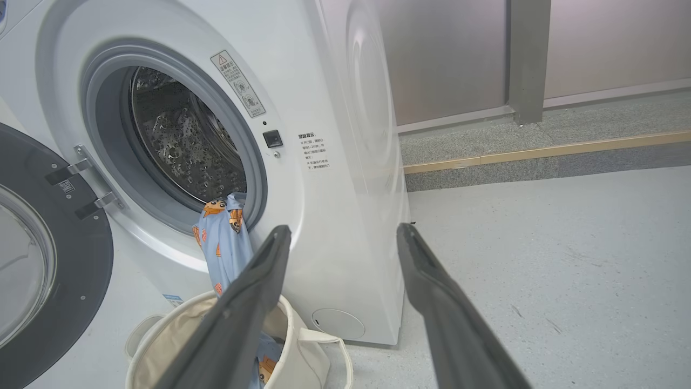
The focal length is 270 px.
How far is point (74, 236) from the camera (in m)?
0.459
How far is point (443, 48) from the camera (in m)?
1.034
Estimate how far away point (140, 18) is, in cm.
31.3
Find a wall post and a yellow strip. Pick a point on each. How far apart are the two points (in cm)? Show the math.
Wall post: pixel (526, 54), depth: about 91.7 cm
Yellow strip: pixel (540, 152), depth: about 87.4 cm
Difference across the image: about 35.6 cm
Depth difference = 91.7 - 87.4 = 4.3 cm
Straight-line distance = sqrt(difference across the image^2 + depth difference^2) = sqrt(35.6^2 + 4.3^2) = 35.9 cm
